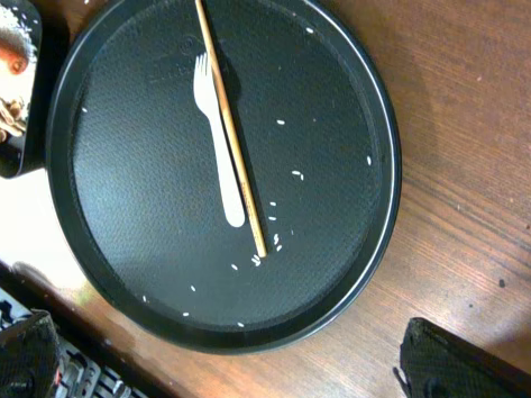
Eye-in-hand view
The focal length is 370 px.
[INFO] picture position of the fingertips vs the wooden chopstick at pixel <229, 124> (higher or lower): lower
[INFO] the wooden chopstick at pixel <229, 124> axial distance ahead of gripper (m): 0.260
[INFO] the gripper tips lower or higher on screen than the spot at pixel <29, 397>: higher
